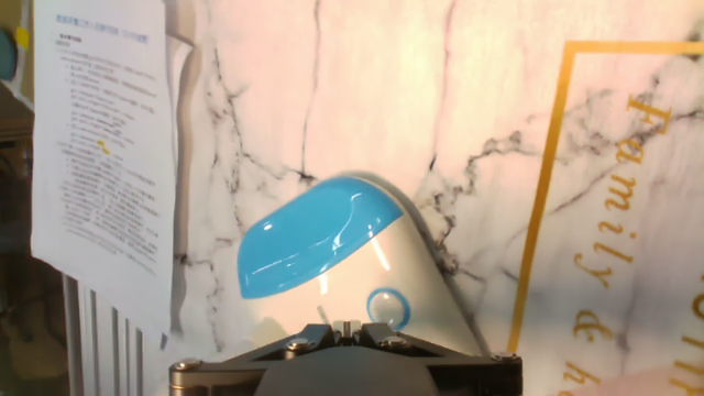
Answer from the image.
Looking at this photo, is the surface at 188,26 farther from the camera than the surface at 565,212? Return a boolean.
True
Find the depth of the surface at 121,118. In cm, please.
About 43.7 cm from the camera.
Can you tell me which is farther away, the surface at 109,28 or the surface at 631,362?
The surface at 109,28, I'd say.
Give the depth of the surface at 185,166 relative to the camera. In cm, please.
Approximately 40.8 cm.
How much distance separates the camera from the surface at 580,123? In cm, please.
About 23.7 cm.
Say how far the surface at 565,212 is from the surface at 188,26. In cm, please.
About 29.2 cm, straight-line.
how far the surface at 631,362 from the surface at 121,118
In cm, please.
That's roughly 41.9 cm.
